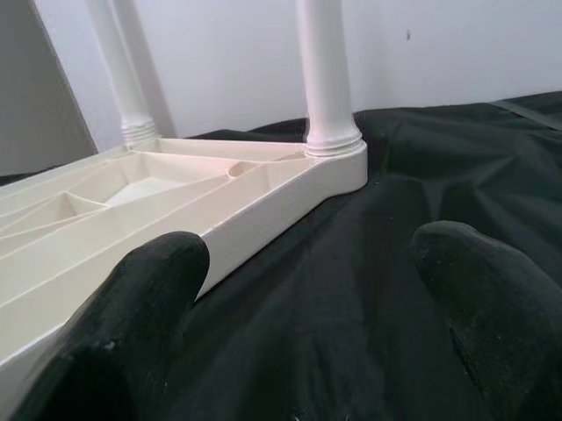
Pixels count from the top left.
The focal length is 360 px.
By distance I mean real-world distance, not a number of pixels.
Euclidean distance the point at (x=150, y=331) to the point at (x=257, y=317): 4.7 in
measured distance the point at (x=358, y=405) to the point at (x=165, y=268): 3.7 in
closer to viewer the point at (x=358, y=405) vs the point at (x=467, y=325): the point at (x=467, y=325)
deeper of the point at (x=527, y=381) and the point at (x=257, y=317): the point at (x=257, y=317)
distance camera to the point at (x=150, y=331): 2.6 in
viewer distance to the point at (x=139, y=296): 2.6 in
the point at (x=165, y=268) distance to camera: 3.0 in
